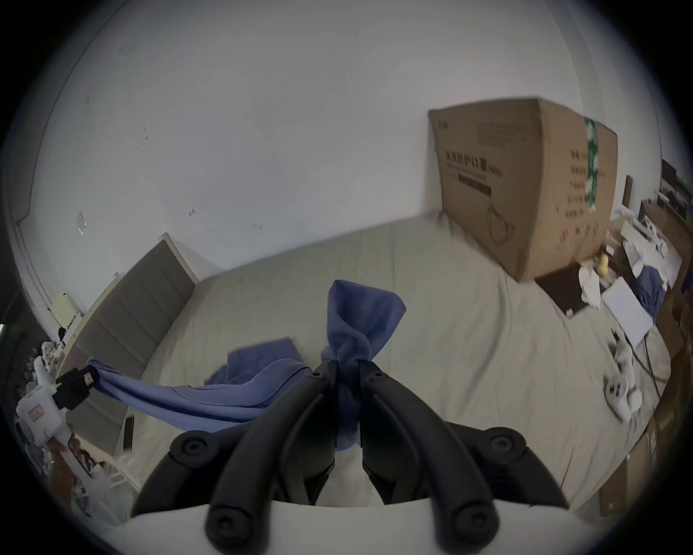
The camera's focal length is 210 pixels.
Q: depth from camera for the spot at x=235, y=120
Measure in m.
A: 0.637m
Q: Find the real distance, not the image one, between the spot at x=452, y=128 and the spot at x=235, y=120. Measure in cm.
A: 88.5cm
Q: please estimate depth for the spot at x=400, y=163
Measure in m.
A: 0.816m
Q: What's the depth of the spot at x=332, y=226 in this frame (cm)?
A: 98.5cm
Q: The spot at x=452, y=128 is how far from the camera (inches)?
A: 21.9in
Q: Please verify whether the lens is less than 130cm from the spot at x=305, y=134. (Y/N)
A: Y
